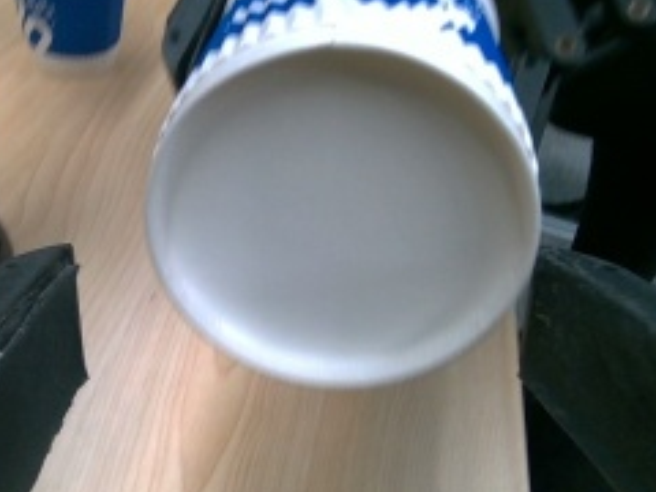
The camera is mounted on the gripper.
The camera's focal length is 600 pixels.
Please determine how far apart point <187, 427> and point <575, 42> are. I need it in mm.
approximately 183 mm

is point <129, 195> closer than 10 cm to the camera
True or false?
false

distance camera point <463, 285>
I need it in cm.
approximately 10.5 cm

